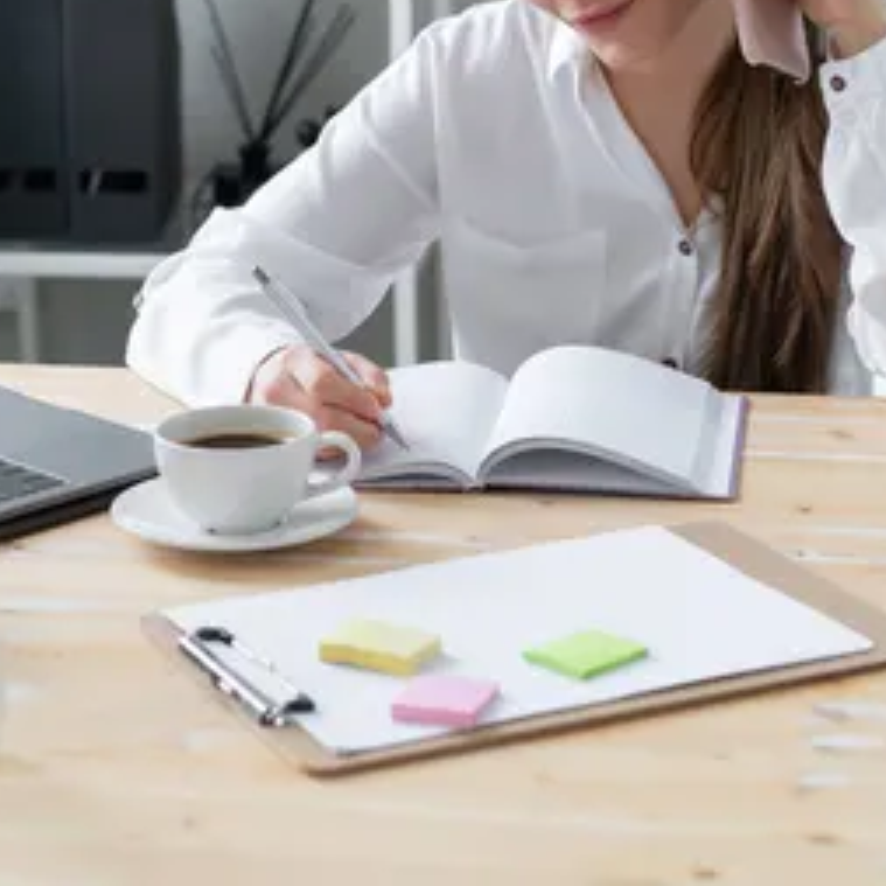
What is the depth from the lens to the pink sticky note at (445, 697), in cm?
119.9
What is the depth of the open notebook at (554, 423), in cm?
158.0
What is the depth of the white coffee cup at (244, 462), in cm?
143.3
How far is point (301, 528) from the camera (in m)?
1.458
